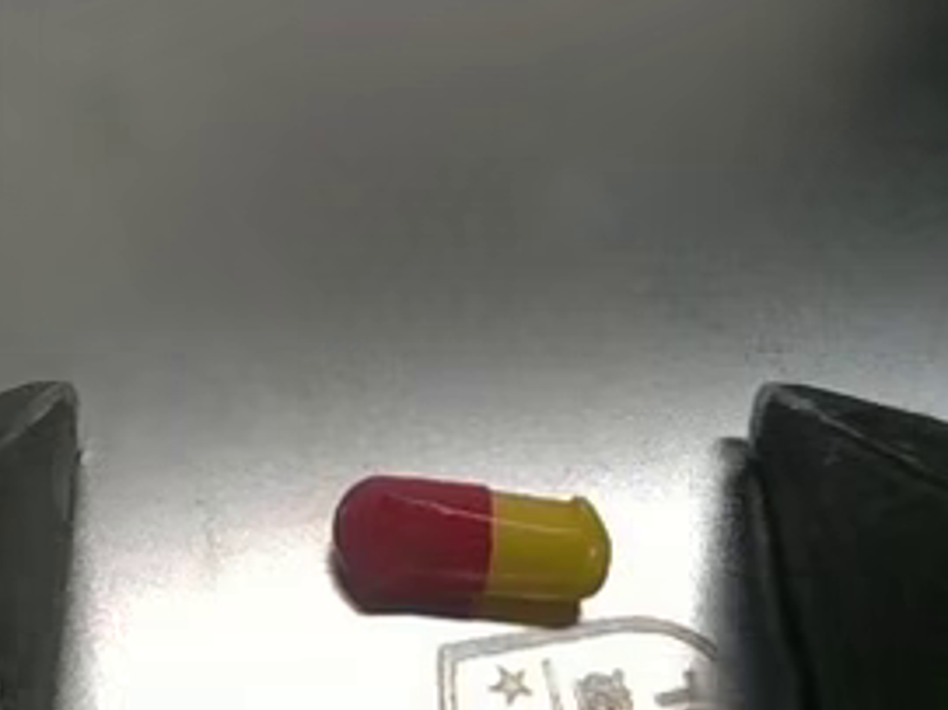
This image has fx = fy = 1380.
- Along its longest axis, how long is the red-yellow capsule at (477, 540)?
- 0.8 inches
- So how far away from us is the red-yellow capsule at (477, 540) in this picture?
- 3.8 inches
